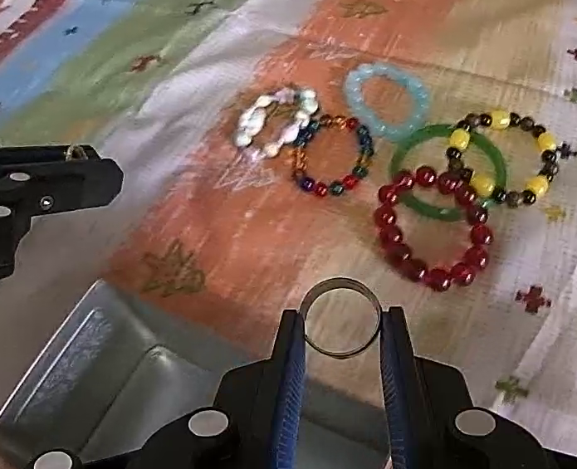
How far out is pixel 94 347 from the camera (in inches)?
8.39

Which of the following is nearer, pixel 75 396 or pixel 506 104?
pixel 75 396

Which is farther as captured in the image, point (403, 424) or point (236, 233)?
point (236, 233)

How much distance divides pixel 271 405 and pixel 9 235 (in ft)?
0.267

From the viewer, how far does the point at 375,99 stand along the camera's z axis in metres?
0.347

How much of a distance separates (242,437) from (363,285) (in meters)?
0.187

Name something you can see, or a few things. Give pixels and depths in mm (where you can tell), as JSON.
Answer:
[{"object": "open grey tin", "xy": [154, 410], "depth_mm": 237}, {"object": "plain silver ring", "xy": [340, 322]}]

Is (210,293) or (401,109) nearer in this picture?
(210,293)

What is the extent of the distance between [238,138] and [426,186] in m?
0.127

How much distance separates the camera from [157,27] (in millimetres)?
431

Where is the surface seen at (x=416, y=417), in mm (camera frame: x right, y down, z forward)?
(22, 32, 83)

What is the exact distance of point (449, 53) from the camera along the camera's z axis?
1.195 ft

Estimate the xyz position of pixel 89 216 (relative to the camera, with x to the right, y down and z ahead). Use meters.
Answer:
(-0.129, -0.010, 0.313)

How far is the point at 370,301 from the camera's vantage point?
25.4 centimetres

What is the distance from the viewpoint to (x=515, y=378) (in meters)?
0.220

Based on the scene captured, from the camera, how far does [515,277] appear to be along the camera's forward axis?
257mm

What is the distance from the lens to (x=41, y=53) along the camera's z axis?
444mm

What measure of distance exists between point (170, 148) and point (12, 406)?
209 mm
